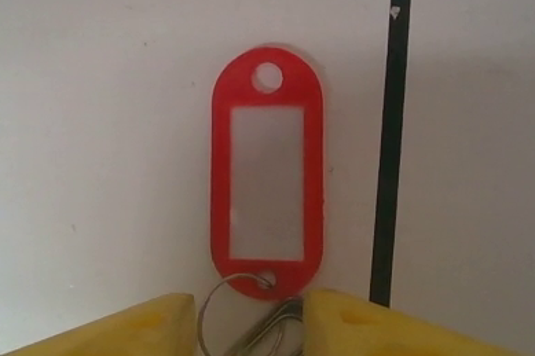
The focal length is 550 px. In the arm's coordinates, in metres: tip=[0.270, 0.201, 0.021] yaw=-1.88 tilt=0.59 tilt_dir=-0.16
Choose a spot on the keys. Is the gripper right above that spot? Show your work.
Keys: pixel (267, 173)
Where the gripper would land: (255, 305)
Error right in the picture ~ 0.003 m
Error up in the picture ~ 0.025 m
Picture right, in the arm's axes = (cos(yaw), sin(yaw)) = (cos(-1.88), sin(-1.88)) = (-0.304, -0.953)
Picture up, in the arm's axes = (-sin(yaw), cos(yaw)) = (0.953, -0.304)
Move = error right * picture right + error up * picture up = 0.003 * (-0.304, -0.953) + 0.025 * (0.953, -0.304) = (0.023, -0.010) m
Goal = tip + move = (0.270, 0.201) + (0.023, -0.010) = (0.293, 0.191) m
Distance to move = sqrt(0.023**2 + (-0.010)**2) = 0.025 m
Lined up (within 0.02 m)? 0.025 >= 0.02, so no
